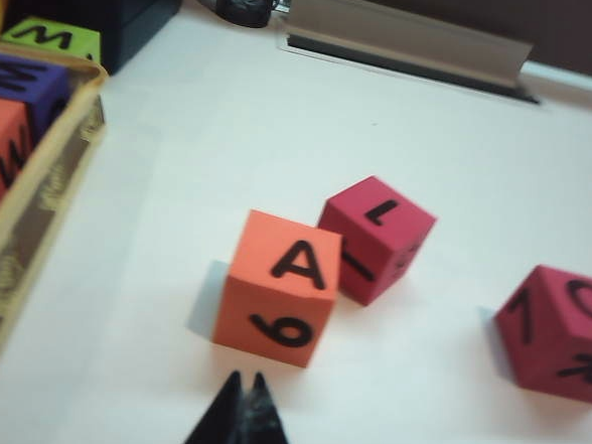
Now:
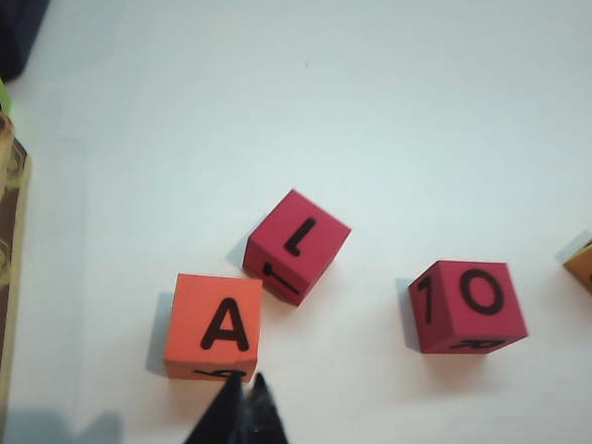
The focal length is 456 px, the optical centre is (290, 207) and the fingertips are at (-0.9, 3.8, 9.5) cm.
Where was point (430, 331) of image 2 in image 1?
[530, 352]
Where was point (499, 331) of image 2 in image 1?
out of view
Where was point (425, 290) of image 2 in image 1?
[519, 308]
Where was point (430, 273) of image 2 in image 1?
[526, 285]
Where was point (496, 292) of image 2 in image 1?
out of view
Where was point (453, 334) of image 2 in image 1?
[568, 335]
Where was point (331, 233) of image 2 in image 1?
[415, 217]
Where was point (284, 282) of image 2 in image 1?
[357, 266]
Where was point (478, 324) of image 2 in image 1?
out of view
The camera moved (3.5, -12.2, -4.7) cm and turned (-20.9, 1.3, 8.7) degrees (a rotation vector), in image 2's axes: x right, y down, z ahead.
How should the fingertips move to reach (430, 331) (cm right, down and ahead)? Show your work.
Same point in image 1: (530, 352)
Lens distortion: small
Without the rotation = (530, 352) rotated by (20.9, -1.3, -8.7) degrees = (515, 146)
Disparity in y = 146 - 331 = -185 px
Pixels from centre = 146 - 207 = -61 px
Depth = (focal length · move down - pixels from centre · move ahead) / disparity = (456 · (-12.2) - (-61) · (-4.7)) / (-185) = (-5563.2 - 286.7) / (-185) = -5849.9 / (-185) = 31.6 cm
Right of the camera = (x - centre x) · depth / focal length = (430 - 290) · 31.6 / 456 = 9.7 cm
Down from the camera = (y - centre y) · depth / focal length = (331 - 207) · 31.6 / 456 = 8.6 cm
From the fingertips = (right, down, depth) - fingertips = (9.7, 8.6, 31.6) - (-0.9, 3.8, 9.5) = (10.6, 4.8, 22.1) cm
Between the fingers? no
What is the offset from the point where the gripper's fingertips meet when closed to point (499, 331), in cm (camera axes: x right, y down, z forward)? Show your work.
Same point in image 1: out of view, so can't triangulate
Estimated depth ≈ 28.7 cm
Right of the camera = (x - centre x) · depth / focal length = (499 - 290) · 28.7 / 456 = 13.2 cm
Down from the camera = (y - centre y) · depth / focal length = (331 - 207) · 28.7 / 456 = 7.8 cm
From the fingertips = (right, down, depth) - fingertips = (13.2, 7.8, 28.7) - (-0.9, 3.8, 9.5) = (14.1, 4.0, 19.2) cm
Between the fingers? no
